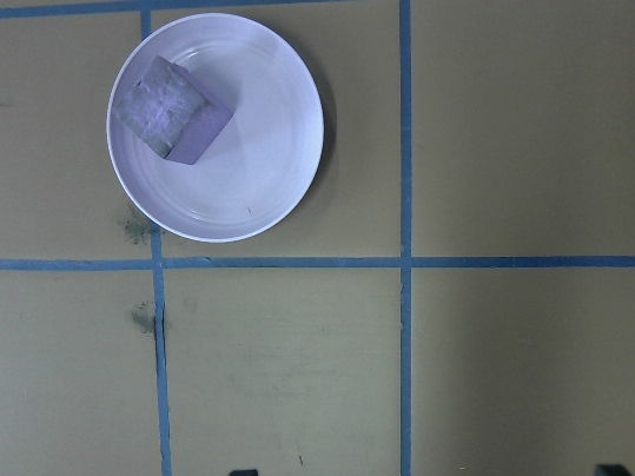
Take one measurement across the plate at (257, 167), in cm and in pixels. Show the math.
Actual size ≈ 19.7 cm
Edge pixels: (106, 127), (323, 127)
Apparent size = 323 - 106 = 217 px
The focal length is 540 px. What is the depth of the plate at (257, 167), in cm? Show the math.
Distance from the camera = focal length × actual size / apparent size = 540 × 19.7 / 217 = 49.0 cm
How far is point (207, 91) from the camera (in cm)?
49.5
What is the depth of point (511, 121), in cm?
48.6
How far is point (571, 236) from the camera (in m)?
0.491
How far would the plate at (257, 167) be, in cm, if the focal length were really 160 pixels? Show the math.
Distance from the camera = focal length × actual size / apparent size = 160 × 19.7 / 217 = 14.5 cm
